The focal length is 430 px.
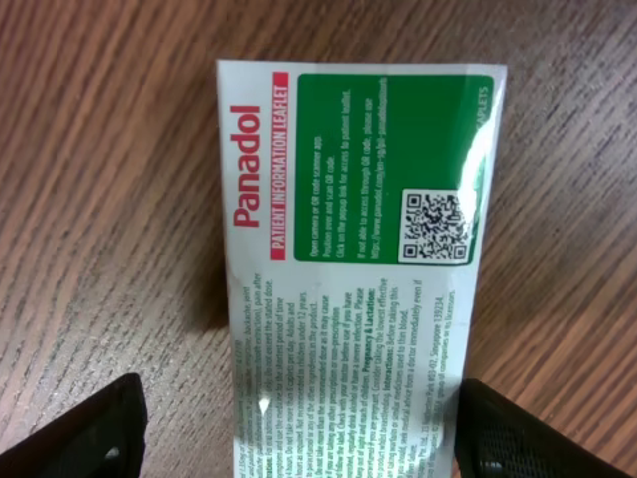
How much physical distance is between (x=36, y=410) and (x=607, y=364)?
0.16 meters

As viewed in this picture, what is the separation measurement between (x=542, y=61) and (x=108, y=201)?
110mm

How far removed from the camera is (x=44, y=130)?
3.97 inches

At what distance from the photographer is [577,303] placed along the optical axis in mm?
117

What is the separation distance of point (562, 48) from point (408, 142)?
0.183 feet

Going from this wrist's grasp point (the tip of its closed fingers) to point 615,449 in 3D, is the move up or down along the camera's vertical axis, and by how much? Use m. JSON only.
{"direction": "down", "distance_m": 0.029}

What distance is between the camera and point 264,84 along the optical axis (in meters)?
0.07

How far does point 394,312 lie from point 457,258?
1.6 cm

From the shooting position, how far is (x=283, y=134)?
7.5 centimetres

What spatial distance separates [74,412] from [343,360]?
49 mm

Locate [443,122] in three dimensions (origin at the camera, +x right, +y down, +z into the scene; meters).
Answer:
(0.022, -0.020, 0.075)

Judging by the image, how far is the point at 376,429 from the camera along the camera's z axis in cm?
9.2

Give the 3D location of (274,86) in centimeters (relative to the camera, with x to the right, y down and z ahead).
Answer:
(-0.8, -2.6, 7.3)

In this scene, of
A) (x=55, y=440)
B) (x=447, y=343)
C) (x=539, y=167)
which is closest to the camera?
(x=55, y=440)

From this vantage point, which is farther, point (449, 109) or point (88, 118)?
point (88, 118)

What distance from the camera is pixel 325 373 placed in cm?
8.9

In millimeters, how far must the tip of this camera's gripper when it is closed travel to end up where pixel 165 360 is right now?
45

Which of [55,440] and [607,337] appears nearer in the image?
[55,440]

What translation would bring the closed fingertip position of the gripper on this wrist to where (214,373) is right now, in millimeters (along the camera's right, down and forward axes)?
(-26, 3, 24)

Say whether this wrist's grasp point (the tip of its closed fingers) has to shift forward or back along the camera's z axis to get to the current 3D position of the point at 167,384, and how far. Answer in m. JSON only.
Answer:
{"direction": "forward", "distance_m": 0.024}

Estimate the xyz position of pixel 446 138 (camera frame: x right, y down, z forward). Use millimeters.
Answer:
(22, -17, 75)

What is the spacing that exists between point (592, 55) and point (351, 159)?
70 mm

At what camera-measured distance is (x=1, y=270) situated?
10.9 centimetres

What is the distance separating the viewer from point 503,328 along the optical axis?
11.8 centimetres

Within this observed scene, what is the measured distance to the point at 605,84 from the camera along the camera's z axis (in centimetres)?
10.3

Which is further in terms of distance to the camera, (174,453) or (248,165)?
(174,453)

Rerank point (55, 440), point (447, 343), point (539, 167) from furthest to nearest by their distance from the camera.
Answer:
point (539, 167) > point (447, 343) > point (55, 440)
